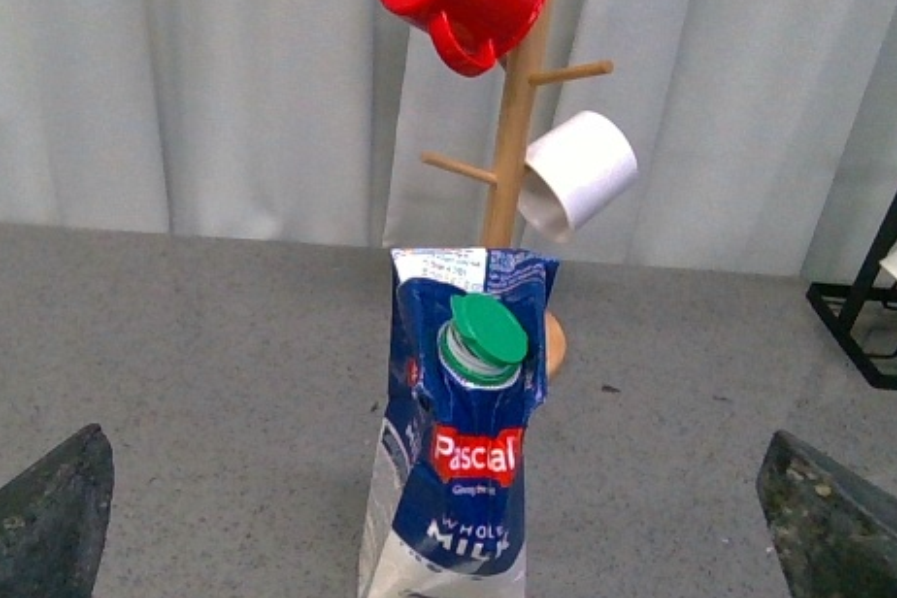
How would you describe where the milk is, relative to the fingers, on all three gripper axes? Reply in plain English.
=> It needs 0.9 inches to the right, 4.6 inches down and 5.0 inches forward.
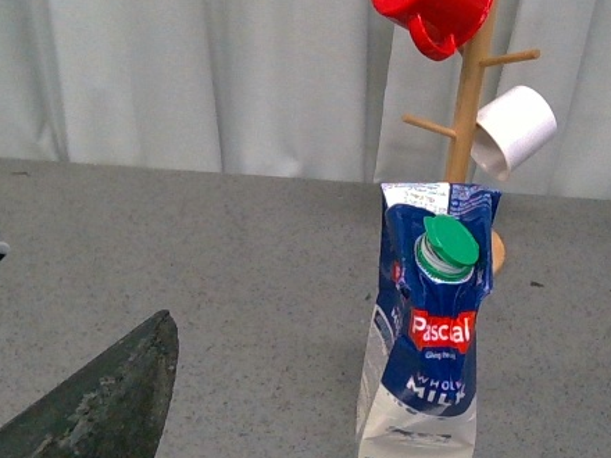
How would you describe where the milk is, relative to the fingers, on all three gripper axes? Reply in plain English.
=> It needs 0.9 inches to the right, 5.2 inches down and 4.9 inches forward.
